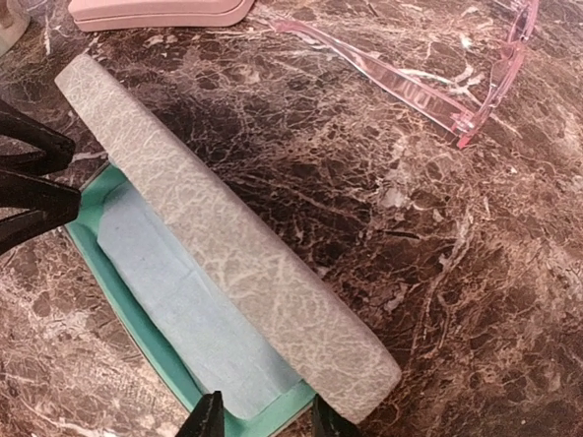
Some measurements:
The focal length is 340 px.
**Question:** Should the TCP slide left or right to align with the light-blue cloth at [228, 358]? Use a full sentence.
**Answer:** The light-blue cloth at [228, 358] lies to the gripper's left.

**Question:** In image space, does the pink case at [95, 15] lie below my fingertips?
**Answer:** No.

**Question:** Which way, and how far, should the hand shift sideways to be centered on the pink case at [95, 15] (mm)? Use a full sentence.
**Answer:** The sideways correction needed to align the end effector with the pink case at [95, 15] is 141 mm left.

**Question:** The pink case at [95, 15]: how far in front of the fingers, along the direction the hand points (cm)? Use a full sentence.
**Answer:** Along the gripper's pointing direction, the pink case at [95, 15] lies ahead of the fingertips by 20.4 cm.

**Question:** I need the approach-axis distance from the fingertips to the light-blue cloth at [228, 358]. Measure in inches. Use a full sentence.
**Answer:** The gripper's remaining advance to be level with the light-blue cloth at [228, 358] is 1.9 in.

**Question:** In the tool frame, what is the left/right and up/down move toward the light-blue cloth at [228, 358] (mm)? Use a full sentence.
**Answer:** The sideways and vertical offset from the gripper's axis to the light-blue cloth at [228, 358] is 18 mm left and 28 mm down.

